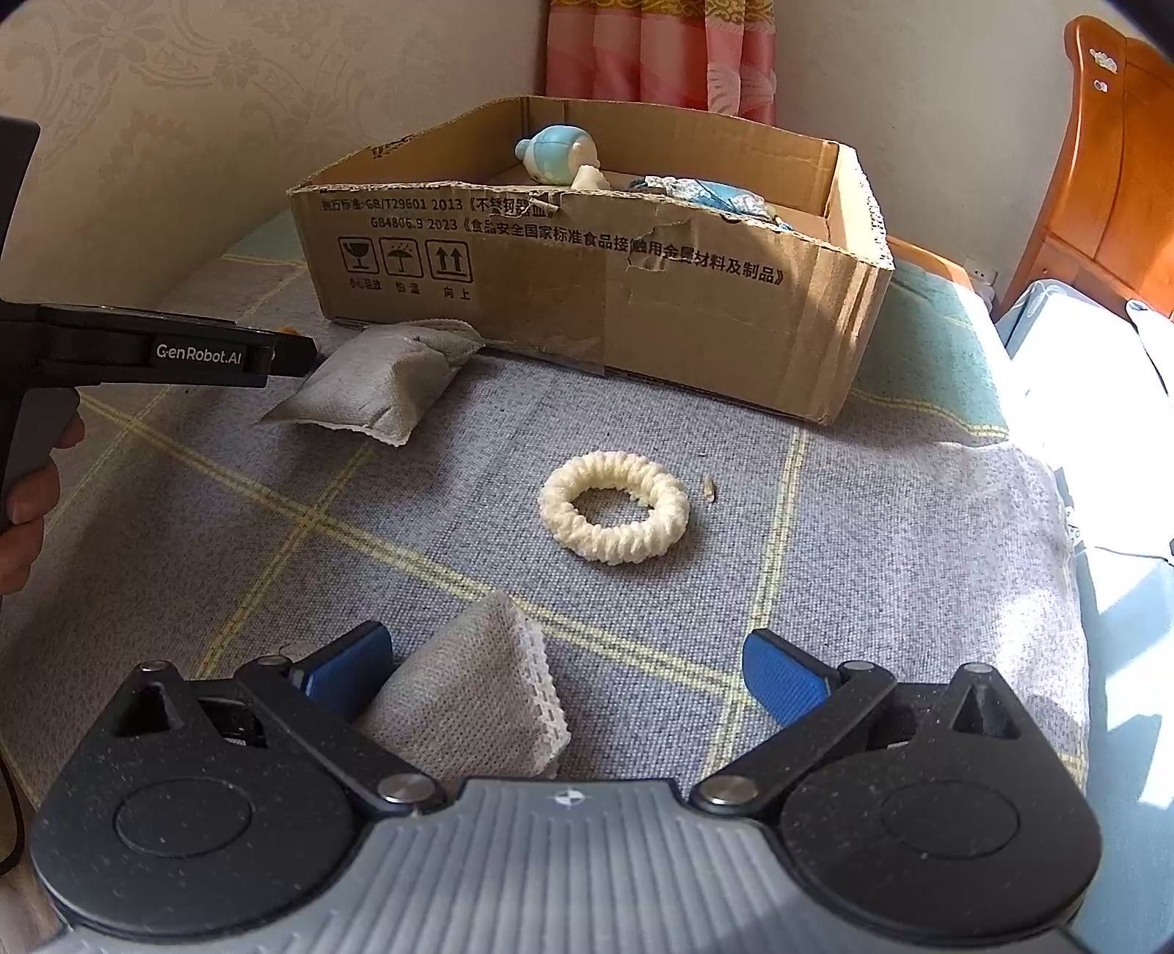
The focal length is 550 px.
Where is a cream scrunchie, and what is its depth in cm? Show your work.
Location: (646, 481)
Opposite edges: (539, 508), (689, 508)
Span in pixels = 689 − 539 = 150 px
Physical span ≈ 4.7 cm
Distance = focal length × physical span / span in pixels = 550 × 4.7 / 150 = 17.2 cm
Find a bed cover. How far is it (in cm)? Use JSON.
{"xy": [902, 534], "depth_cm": 17.6}
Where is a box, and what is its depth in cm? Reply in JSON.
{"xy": [434, 223], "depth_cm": 19.0}
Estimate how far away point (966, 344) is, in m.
0.257
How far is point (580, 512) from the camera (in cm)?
18.3
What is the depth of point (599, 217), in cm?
16.8
